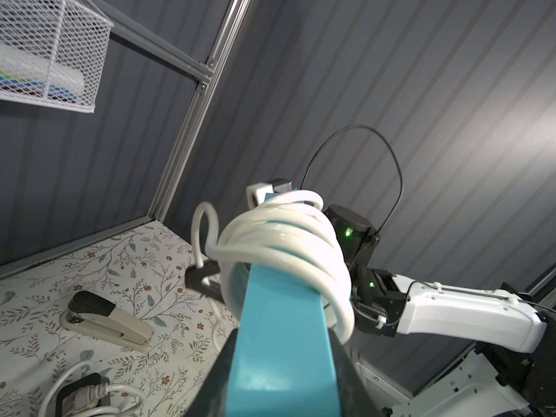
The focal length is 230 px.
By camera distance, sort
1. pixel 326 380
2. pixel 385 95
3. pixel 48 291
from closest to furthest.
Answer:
pixel 326 380 < pixel 48 291 < pixel 385 95

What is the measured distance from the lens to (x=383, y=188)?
617 mm

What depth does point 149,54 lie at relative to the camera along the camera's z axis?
47.6 centimetres

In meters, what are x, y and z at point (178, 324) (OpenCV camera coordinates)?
(-0.219, 0.239, 0.519)

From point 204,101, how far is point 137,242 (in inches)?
16.18

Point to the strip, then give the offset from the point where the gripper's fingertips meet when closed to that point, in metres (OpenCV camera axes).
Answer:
(282,325), offset (0.000, -0.015, -0.020)

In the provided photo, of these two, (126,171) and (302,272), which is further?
(126,171)

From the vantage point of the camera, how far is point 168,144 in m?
0.676

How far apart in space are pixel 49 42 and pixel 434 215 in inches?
29.57

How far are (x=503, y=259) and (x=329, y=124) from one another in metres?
0.543

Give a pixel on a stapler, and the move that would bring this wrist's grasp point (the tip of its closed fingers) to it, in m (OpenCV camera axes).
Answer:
[109, 321], offset (-0.294, 0.135, 0.315)

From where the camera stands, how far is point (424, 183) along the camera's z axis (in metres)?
0.590

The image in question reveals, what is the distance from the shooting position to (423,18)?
523 mm

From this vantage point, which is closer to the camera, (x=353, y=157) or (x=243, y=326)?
(x=243, y=326)

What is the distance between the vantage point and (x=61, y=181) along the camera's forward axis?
45.9 centimetres

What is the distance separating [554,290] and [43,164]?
1126 mm

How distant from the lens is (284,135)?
649mm

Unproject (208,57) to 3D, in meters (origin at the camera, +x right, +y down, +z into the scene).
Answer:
(-0.186, -0.379, 0.629)

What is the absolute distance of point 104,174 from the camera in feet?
1.765
